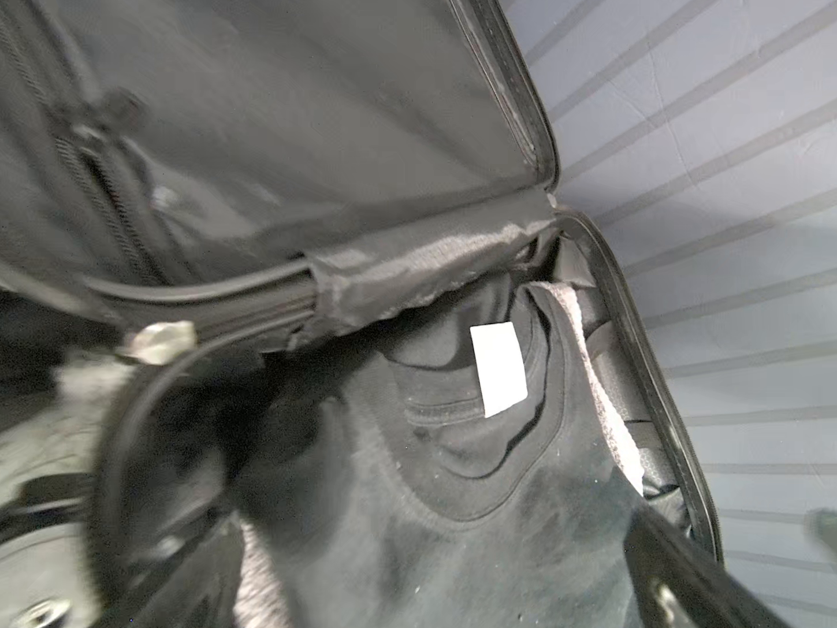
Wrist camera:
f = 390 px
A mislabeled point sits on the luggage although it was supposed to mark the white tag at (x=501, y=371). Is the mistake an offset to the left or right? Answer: left
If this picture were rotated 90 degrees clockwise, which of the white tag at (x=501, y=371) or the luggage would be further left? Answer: the white tag
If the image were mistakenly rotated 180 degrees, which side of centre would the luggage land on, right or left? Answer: right
